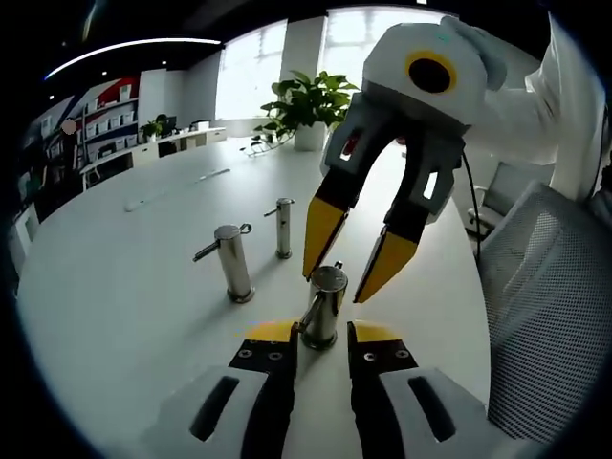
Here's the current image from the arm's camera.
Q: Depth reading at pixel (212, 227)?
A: around 0.250 m
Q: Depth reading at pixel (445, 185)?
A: around 0.107 m
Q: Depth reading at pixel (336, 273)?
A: around 0.107 m
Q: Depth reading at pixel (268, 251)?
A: around 0.219 m
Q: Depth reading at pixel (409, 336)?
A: around 0.140 m
